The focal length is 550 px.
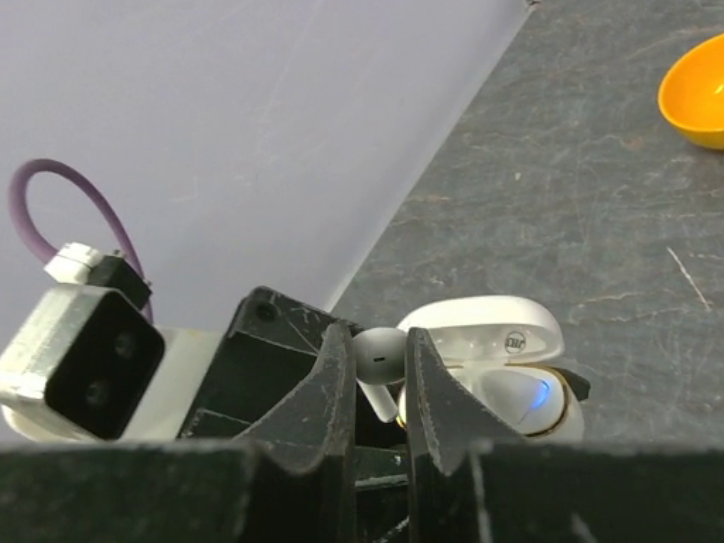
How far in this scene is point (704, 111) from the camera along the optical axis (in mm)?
463

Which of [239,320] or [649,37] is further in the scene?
[649,37]

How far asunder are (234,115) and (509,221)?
0.34 m

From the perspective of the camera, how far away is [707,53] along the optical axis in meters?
0.46

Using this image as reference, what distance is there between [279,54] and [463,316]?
58.3cm

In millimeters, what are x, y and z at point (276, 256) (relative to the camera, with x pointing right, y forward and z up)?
(-110, 730, 20)

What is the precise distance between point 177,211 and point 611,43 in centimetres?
54.2

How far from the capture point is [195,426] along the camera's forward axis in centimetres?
18.1

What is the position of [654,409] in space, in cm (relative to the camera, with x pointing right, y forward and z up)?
(21.7, 39.8, -10.2)

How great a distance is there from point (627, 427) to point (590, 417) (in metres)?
0.03

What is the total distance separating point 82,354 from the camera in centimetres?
17.5

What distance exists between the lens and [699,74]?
466 millimetres

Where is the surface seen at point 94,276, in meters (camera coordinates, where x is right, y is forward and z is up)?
(-0.095, 0.201, -0.002)

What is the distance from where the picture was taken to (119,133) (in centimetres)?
59.1

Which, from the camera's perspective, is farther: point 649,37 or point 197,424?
point 649,37

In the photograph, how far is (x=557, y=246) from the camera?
0.53 metres

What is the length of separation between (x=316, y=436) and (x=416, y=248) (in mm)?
588

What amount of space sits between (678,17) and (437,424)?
667mm

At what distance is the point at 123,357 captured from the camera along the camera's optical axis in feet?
0.63

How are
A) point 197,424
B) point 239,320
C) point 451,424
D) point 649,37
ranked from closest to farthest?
point 451,424 → point 197,424 → point 239,320 → point 649,37

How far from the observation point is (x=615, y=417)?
0.41 meters

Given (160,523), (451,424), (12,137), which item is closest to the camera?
(160,523)

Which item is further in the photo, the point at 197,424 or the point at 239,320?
the point at 239,320
